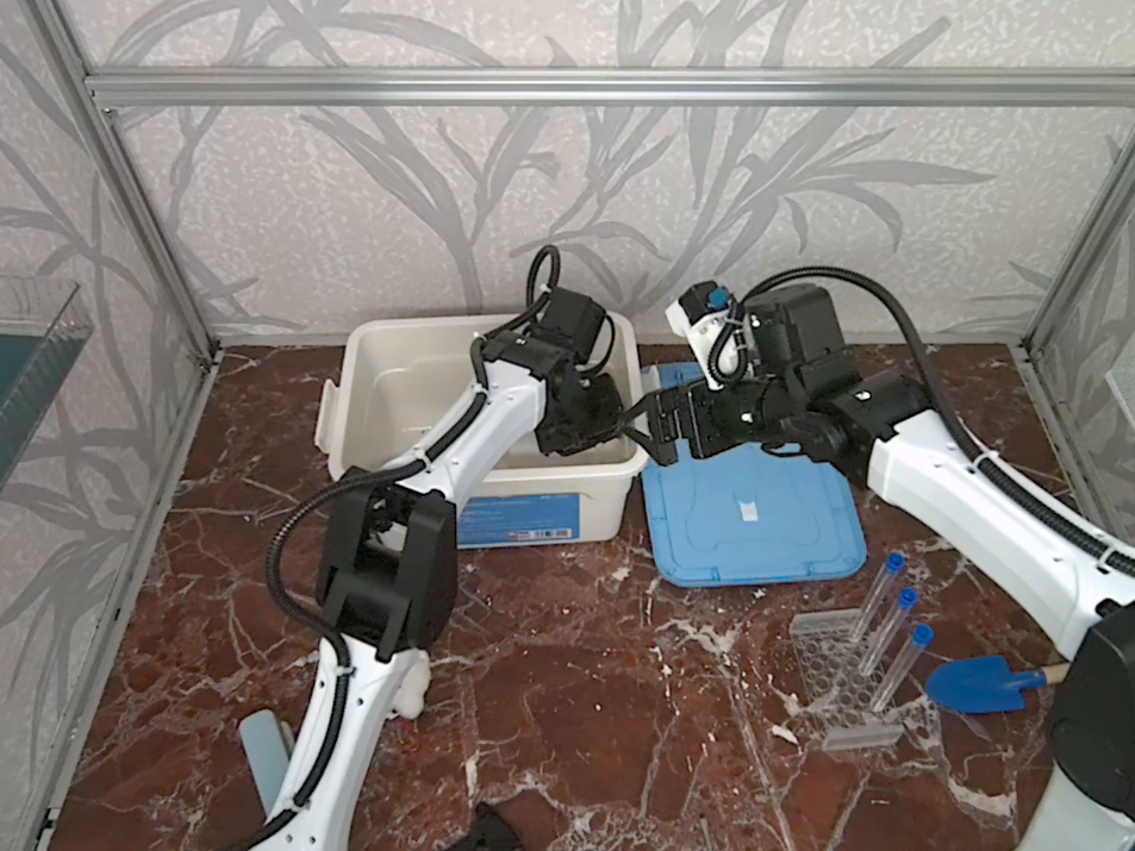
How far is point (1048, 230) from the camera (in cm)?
114.8
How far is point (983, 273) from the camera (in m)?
1.202
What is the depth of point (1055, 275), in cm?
119.0
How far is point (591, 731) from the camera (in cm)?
89.4
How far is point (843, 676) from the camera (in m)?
0.925
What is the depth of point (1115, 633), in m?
0.460
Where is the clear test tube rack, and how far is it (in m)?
(834, 690), 0.915 m
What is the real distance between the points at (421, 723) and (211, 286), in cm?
67.4
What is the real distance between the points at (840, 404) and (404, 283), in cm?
75.0
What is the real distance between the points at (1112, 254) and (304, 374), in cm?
107.3
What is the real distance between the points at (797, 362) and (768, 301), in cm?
5.2
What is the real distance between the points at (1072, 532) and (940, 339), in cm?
81.0
